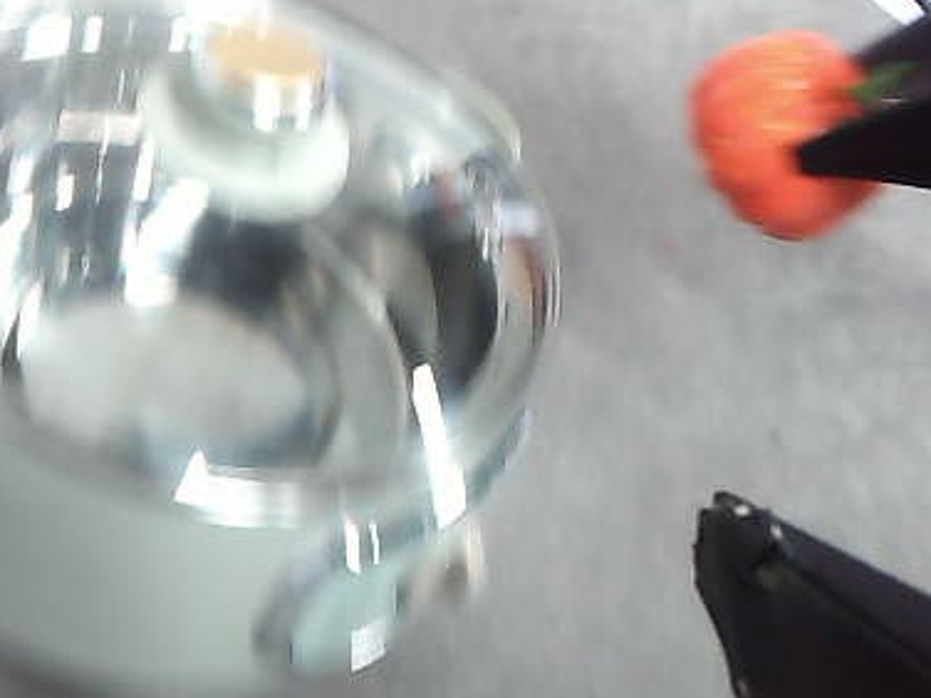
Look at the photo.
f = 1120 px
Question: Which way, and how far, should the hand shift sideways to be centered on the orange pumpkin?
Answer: right by 6.9in

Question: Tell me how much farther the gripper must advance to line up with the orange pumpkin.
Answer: roughly 12.8in

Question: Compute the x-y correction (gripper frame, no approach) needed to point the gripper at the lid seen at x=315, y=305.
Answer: left by 0.2in and down by 4.0in

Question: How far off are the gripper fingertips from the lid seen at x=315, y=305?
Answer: roughly 14.5in

